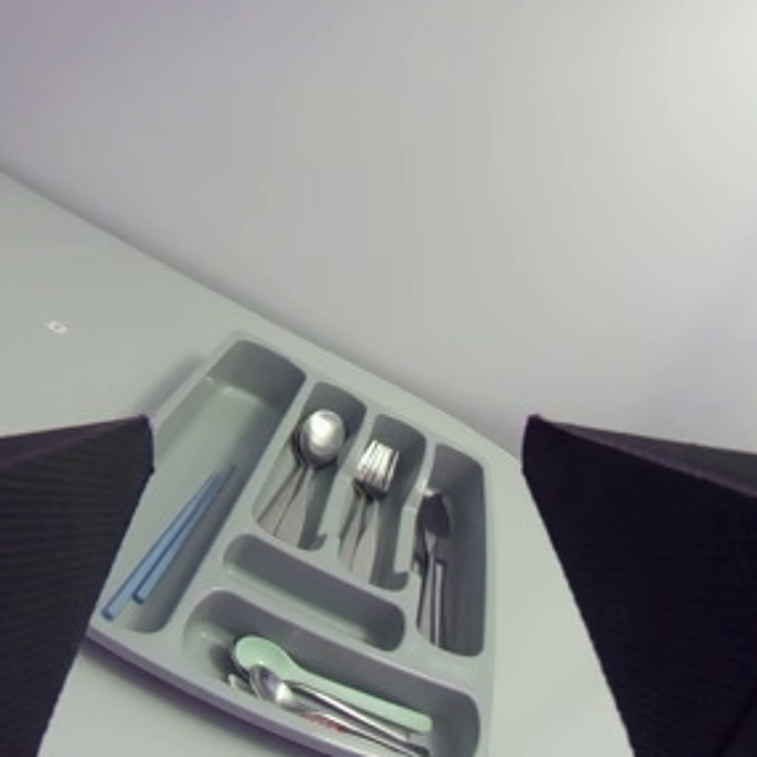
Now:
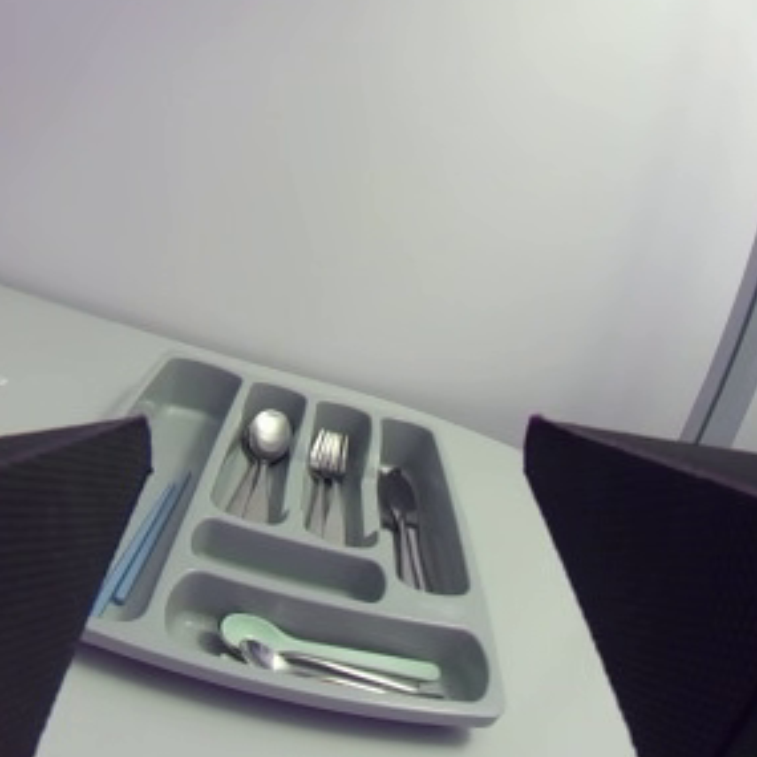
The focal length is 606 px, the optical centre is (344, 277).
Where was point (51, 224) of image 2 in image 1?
[140, 168]
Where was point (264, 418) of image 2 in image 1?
[319, 419]
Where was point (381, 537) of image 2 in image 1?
[409, 579]
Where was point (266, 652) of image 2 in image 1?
[274, 680]
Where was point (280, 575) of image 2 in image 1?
[303, 600]
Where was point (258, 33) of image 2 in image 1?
[388, 13]
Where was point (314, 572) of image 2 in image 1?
[337, 604]
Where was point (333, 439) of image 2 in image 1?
[383, 453]
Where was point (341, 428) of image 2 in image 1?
[394, 444]
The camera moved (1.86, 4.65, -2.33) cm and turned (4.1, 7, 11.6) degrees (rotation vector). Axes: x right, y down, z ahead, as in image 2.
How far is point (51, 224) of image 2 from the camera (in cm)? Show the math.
Same point in image 1: (140, 168)
Lens distortion: too large to triangulate
Estimated depth ~ 75.6 cm
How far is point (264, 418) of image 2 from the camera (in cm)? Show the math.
Same point in image 1: (319, 419)
Lens distortion: small
Corrected for the turn = (319, 419) rotated by (-4.1, -7, -11.6) degrees = (278, 477)
Disparity in y = 477 - 418 = 59 px
Pixels from centre = 477 - 277 = 200 px
Depth = (focal length * move down - pixels from centre * move ahead) / disparity = (606 * 4.65 - 200 * (-2.33)) / 59 = (2817.9 - (-466)) / 59 = 3283.9 / 59 = 55.7 cm
